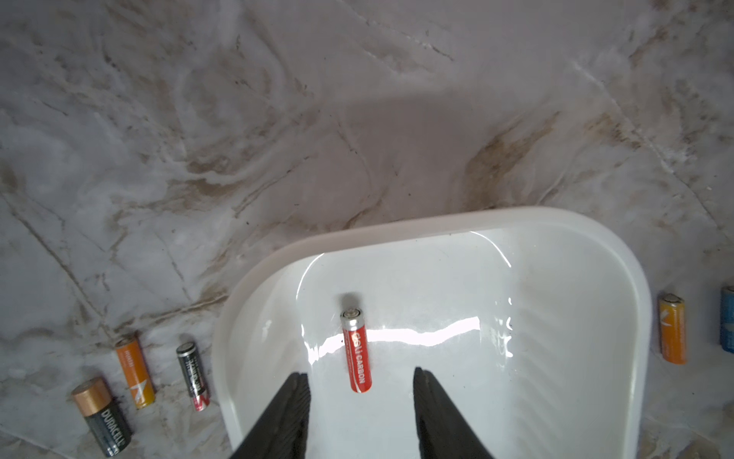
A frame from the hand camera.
In the left-right direction, the orange battery at (128,346) is displaced from the claw by 145 millimetres left.
The axial distance from the jaws to the red battery at (353,318) is 55 millimetres.
Measured along the approach axis, the fingertips are short of the orange battery at (128,346) by 52 millimetres.
